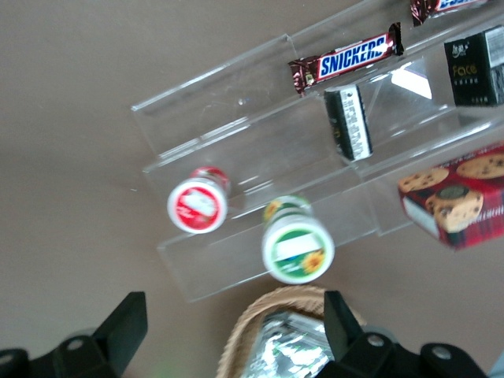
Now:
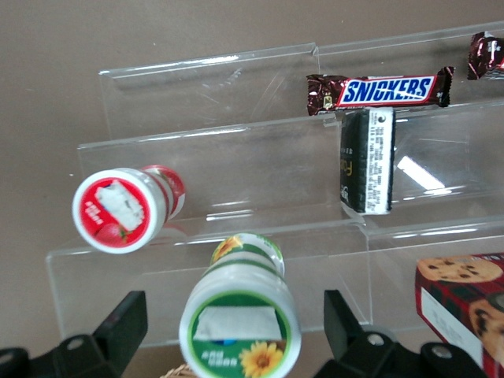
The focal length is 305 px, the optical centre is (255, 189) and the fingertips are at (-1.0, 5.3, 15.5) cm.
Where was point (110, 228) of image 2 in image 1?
[198, 218]
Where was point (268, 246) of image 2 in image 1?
[298, 200]
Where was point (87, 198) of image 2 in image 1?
[178, 205]
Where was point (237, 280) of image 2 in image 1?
[288, 225]
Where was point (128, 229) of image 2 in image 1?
[208, 215]
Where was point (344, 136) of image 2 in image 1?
[328, 109]
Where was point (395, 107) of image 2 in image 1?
[361, 70]
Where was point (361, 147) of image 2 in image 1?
[340, 117]
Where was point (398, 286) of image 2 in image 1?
[390, 201]
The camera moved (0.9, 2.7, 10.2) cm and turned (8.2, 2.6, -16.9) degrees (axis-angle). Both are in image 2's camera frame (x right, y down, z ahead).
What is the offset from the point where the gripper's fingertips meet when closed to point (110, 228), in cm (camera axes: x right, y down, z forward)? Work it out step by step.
In image 1: (198, 218)
Lens distortion: small
With the camera's turn undone = (198, 218) rotated by (-8.2, -2.6, 16.9) degrees = (170, 242)
Shift in x = 170 - 110 = 60 px
Pixels from centre = 170 - 255 = -85 px
Depth = (focal length * move right - pixels from centre * move ahead) / shift = (305 * 0.9 - (-85) * 10.2) / 60 = (274.5 - (-867)) / 60 = 1141.5 / 60 = 19.0 cm
Right of the camera = (x - centre x) * depth / focal length = (110 - 255) * 19.0 / 305 = -9.0 cm
Down from the camera = (y - centre y) * depth / focal length = (228 - 189) * 19.0 / 305 = 2.4 cm
From the fingertips = (right, down, depth) - fingertips = (-9.0, 2.4, 19.0) - (-1.0, 5.3, 15.5) = (-8.0, -2.9, 3.5) cm
Between the fingers? no
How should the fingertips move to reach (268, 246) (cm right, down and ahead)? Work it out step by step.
In image 1: (298, 200)
Lens distortion: small
With the camera's turn undone = (298, 200) rotated by (-8.2, -2.6, 16.9) degrees = (273, 254)
Shift in y = 254 - 246 = 8 px, too small to triangulate
Estimated depth ≈ 19.8 cm
Right of the camera = (x - centre x) * depth / focal length = (268 - 255) * 19.8 / 305 = 0.8 cm
Down from the camera = (y - centre y) * depth / focal length = (246 - 189) * 19.8 / 305 = 3.7 cm
From the fingertips = (right, down, depth) - fingertips = (0.8, 3.7, 19.8) - (-1.0, 5.3, 15.5) = (1.8, -1.6, 4.3) cm
Between the fingers? no
